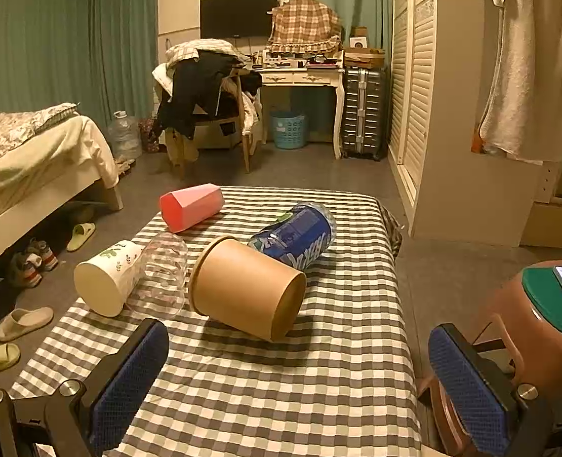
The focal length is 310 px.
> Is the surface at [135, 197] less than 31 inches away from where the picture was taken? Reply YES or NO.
NO.
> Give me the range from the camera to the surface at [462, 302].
About 976 millimetres.
